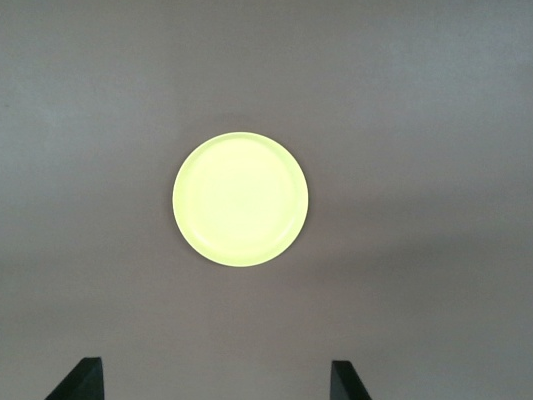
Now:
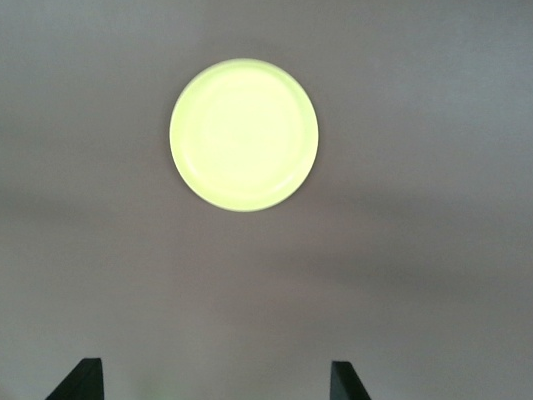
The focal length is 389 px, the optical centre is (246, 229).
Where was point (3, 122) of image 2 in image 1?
[31, 252]
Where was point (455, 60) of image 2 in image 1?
[401, 76]
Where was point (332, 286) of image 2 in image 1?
[365, 307]
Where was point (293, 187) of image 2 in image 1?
[298, 228]
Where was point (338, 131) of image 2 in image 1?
[321, 167]
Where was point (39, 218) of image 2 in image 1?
[81, 327]
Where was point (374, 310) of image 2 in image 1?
[413, 318]
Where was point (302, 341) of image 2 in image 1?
hidden
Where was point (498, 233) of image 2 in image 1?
[501, 210]
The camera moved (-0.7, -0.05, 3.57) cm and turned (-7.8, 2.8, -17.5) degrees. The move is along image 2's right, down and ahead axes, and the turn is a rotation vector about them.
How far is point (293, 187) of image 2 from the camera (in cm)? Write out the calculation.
In image 1: (298, 228)
Lens distortion: small
Corrected for the turn = (298, 228) rotated by (7.8, -2.8, 17.5) degrees = (285, 189)
Parallax in x = 285 - 293 = -8 px, too small to triangulate
Depth ≈ 51.1 cm
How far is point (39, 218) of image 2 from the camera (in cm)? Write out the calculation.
In image 1: (81, 327)
Lens distortion: small
Corrected for the turn = (81, 327) rotated by (7.8, -2.8, 17.5) degrees = (47, 218)
Parallax in x = 47 - 39 = 8 px, too small to triangulate
Depth ≈ 53.2 cm
